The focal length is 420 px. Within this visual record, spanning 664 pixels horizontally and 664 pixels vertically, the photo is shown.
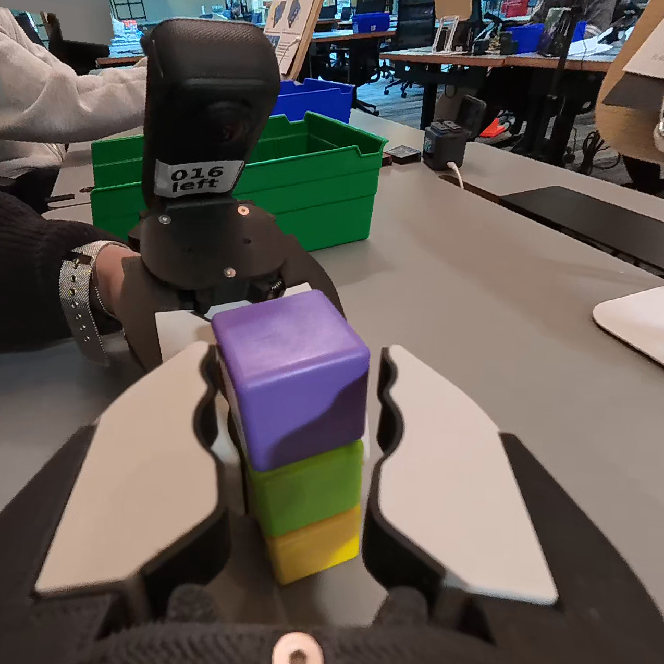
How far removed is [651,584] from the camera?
18.7cm

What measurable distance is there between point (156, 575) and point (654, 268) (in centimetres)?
50.9

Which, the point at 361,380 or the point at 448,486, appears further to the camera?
the point at 361,380

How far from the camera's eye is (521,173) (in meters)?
0.682

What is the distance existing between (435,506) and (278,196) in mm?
386

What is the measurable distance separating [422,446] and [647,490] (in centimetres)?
21.1

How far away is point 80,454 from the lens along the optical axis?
0.079 m

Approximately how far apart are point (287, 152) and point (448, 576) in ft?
2.025

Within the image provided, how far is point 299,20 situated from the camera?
1.053 meters

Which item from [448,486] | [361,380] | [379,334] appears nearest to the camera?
[448,486]

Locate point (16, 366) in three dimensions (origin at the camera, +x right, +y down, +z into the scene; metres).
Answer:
(-0.254, 0.028, 0.317)

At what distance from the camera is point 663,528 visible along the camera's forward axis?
0.686 ft

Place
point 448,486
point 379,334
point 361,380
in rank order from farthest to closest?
point 379,334, point 361,380, point 448,486

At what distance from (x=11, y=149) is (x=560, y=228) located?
1.051 m

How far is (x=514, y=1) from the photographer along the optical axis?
5.226 metres

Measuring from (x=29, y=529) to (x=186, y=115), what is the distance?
0.143 metres

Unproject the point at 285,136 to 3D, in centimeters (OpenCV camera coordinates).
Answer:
(-6.6, -26.0, 59.3)

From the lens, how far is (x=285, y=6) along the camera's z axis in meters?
1.144

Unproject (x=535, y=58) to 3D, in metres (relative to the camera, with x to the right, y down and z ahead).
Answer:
(0.831, -1.117, 1.931)

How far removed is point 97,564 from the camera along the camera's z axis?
5.9 centimetres

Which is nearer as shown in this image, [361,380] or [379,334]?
[361,380]

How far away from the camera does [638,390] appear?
11.45 inches
